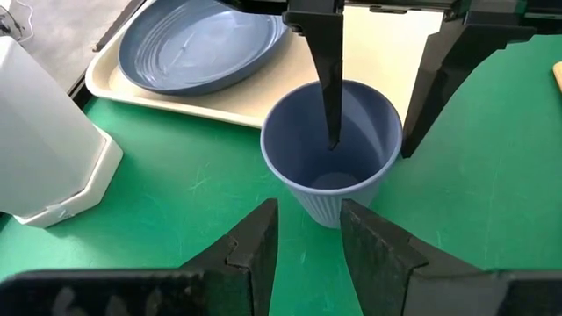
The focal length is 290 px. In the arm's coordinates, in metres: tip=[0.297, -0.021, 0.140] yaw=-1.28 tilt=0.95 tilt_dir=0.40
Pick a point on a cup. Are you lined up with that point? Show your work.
Cup: pixel (328, 175)
Spot straight below the gripper: (324, 284)
Gap right in the image ≈ 0.011 m
Gap up in the image ≈ 0.086 m
Image right, in the arm's axes = (cos(yaw), sin(yaw)) = (cos(-1.28), sin(-1.28)) = (0.287, -0.958)
Image up, in the arm's axes = (-sin(yaw), cos(yaw)) = (0.958, 0.287)
Move = gap right × image right + gap up × image up = 0.011 × (0.287, -0.958) + 0.086 × (0.958, 0.287) = (0.086, 0.014) m
Target = tip + move = (0.297, -0.021) + (0.086, 0.014) = (0.383, -0.007) m
Distance to move = √(0.086² + 0.014²) = 0.087 m
Lined up (within 0.02 m)? 0.087 ≥ 0.02, so no
